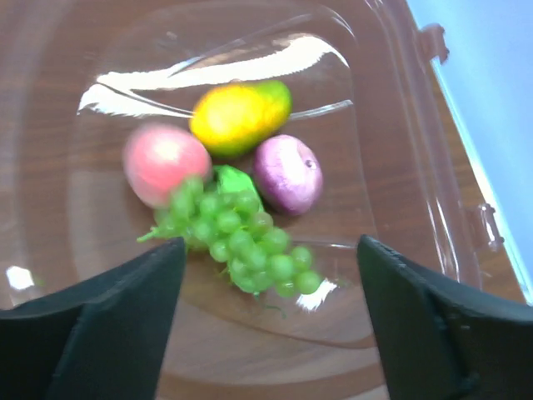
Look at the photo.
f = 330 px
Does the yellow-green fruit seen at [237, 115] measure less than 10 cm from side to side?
Yes
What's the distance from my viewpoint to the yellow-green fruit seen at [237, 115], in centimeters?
29.6 cm
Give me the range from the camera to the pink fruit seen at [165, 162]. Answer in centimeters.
26.1 cm
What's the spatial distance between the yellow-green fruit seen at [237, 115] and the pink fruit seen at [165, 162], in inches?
3.2 in
